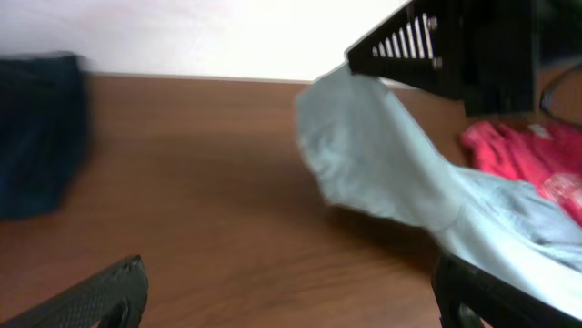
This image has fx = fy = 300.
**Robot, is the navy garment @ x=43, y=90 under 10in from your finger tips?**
No.

